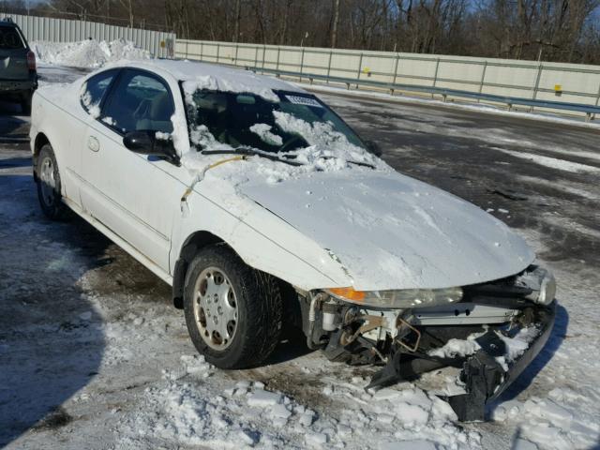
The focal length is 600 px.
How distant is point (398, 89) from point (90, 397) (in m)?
28.5

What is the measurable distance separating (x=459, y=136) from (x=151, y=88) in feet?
37.5

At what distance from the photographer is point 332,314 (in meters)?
2.94

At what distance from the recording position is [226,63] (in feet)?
138

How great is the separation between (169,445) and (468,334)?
5.22ft

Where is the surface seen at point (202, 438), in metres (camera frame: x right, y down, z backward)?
(-0.45, 0.99, -2.77)

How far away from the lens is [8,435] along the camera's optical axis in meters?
2.69

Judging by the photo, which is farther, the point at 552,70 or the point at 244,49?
the point at 244,49

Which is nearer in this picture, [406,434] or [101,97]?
[406,434]

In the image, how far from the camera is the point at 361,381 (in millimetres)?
3424

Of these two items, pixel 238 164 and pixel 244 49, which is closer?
pixel 238 164

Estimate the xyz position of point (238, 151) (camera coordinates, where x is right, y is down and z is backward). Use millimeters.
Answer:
(-405, -485, -3928)

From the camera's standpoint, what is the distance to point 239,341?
3.19 meters

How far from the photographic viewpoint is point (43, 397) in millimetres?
3004

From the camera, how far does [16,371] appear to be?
3.20 meters

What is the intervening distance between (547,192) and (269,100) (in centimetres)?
592

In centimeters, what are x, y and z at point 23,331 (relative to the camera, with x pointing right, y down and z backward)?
(-169, 65, -364)

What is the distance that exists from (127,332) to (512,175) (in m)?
7.88

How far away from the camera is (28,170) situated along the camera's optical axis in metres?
7.59

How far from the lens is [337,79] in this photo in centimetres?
3141

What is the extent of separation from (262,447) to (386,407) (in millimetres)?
764

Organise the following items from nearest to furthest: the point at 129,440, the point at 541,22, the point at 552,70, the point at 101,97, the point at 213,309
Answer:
the point at 129,440 → the point at 213,309 → the point at 101,97 → the point at 552,70 → the point at 541,22

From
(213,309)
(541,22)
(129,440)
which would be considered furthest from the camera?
(541,22)
